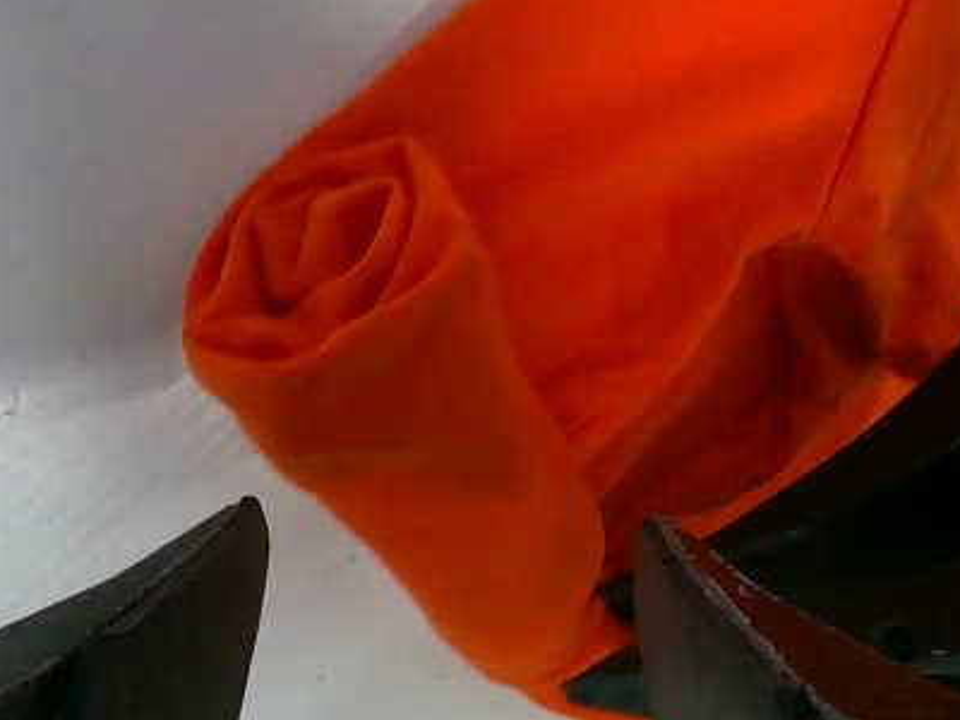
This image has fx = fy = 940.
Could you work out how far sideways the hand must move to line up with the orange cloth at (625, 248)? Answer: right 34mm
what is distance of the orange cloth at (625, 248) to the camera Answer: 199mm
